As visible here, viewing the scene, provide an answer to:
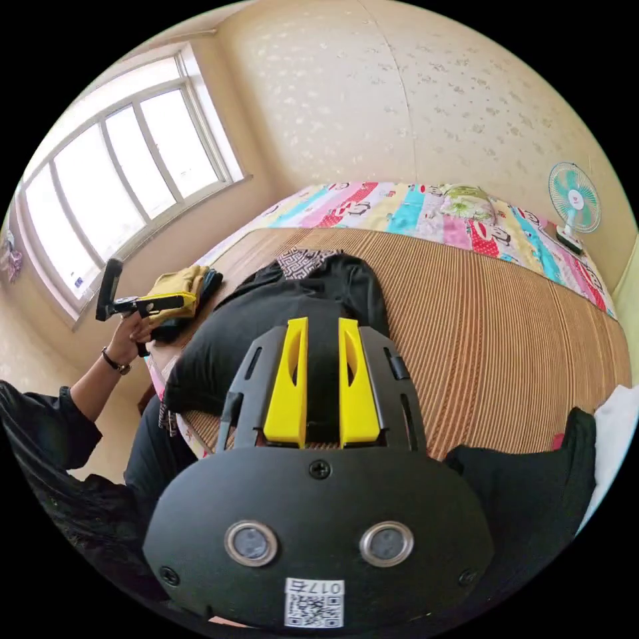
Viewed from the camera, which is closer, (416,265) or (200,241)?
(416,265)

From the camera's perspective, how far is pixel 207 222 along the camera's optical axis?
1164mm

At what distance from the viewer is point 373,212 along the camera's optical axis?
70.6 cm

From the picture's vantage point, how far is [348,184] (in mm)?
1092

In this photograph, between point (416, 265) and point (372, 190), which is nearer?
point (416, 265)

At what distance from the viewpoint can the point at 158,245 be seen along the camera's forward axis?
0.953 metres

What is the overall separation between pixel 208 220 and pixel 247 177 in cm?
52.7

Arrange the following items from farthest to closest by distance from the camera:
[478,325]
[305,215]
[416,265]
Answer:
[305,215] > [416,265] > [478,325]

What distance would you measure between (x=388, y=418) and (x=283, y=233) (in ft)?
2.803

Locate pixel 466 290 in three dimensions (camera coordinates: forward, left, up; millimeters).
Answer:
(359, -357, 86)

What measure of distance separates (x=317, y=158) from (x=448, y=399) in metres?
1.635

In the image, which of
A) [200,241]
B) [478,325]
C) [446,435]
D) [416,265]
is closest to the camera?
[446,435]

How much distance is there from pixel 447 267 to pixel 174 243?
1.594 metres

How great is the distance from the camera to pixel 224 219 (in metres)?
1.258

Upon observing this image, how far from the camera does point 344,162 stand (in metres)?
1.014

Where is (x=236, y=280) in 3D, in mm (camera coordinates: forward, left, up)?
(628, 298, 166)

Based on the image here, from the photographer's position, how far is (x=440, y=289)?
38.0 centimetres

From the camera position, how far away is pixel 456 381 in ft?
0.847

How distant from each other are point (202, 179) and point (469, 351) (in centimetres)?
199.4

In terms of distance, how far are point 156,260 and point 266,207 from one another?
1.061 meters

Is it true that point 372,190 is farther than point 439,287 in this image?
Yes

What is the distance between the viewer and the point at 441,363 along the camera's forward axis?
284mm

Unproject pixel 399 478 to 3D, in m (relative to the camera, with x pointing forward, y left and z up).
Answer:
(0.040, -0.024, -0.044)
